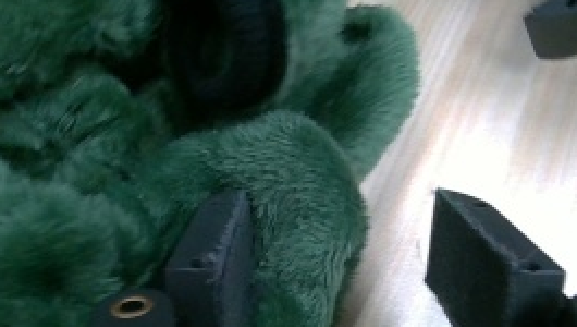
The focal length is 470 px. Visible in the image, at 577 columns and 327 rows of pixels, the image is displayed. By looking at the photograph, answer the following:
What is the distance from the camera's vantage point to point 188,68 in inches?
4.58

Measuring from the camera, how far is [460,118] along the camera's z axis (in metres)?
0.156

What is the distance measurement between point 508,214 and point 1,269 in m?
0.128

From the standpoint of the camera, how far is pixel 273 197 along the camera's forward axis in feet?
0.305

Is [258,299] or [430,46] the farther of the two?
[430,46]

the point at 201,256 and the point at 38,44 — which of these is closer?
the point at 201,256

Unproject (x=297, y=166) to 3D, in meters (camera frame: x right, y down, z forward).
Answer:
(0.002, 0.001, 0.097)

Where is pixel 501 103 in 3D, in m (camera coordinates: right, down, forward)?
(0.073, -0.020, 0.160)

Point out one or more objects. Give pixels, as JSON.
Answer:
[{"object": "dark ribbed cuff", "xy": [223, 25]}]

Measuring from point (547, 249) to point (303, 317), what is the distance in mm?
86

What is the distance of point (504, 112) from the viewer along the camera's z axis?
0.520 feet

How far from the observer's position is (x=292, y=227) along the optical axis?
0.090 metres

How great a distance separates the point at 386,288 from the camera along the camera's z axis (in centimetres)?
12.3

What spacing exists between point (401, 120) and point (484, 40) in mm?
75

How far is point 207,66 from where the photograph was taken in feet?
0.383

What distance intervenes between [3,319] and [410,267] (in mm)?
94

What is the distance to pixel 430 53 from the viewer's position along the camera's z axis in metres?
0.170
